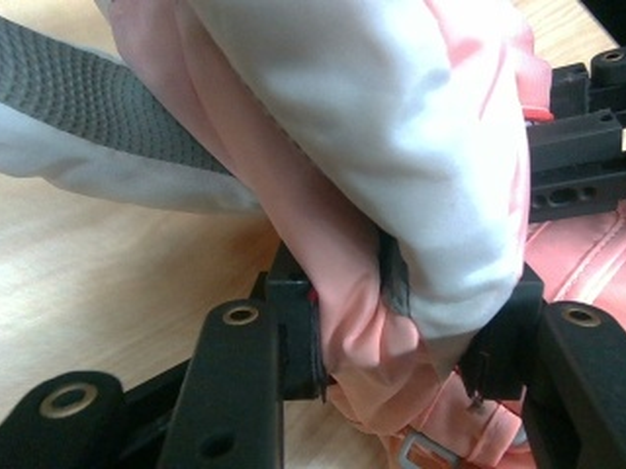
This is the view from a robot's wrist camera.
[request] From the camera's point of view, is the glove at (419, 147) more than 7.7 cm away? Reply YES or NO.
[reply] NO
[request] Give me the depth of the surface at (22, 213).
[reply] 15.1 cm
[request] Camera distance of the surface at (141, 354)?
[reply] 14.6 cm
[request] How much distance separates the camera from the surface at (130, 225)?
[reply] 16.0 cm
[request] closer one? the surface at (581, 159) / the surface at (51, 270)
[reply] The surface at (581, 159)
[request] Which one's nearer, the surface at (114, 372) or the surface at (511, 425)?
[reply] The surface at (511, 425)
